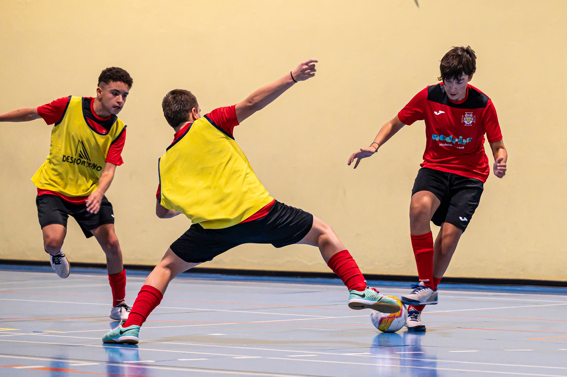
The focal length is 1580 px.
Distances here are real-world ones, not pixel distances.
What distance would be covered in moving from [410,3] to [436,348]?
10096mm

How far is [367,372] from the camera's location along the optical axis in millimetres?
6902

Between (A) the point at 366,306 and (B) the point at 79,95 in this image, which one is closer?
(A) the point at 366,306

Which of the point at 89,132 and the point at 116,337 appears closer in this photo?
the point at 116,337

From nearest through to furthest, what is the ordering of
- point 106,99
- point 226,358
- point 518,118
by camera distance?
point 226,358 < point 106,99 < point 518,118

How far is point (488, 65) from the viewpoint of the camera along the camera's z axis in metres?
17.5

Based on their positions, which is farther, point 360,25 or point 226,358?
point 360,25

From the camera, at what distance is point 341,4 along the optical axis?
1887cm

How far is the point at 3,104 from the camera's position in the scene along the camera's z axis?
75.3ft

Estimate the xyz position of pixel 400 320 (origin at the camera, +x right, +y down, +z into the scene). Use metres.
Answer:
(0.73, 0.83, 9.88)

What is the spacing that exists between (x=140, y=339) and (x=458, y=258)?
9221 mm

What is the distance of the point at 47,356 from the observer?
774cm

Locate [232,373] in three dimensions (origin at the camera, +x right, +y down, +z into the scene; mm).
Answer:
(-219, 793, 6773)

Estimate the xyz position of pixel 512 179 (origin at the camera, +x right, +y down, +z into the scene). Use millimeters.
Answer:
(2516, -101, 17406)

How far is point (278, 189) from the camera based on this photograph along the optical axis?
64.4 ft

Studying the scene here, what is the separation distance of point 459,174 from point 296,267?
30.4 feet

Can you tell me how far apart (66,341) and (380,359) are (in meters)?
2.03

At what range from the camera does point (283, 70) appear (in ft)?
63.9

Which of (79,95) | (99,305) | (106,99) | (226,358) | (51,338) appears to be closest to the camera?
(226,358)

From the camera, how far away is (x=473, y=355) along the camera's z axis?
7.94 m

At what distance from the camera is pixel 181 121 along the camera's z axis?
8859mm

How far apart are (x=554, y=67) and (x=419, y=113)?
6.66 m

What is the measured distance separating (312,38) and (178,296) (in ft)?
17.2
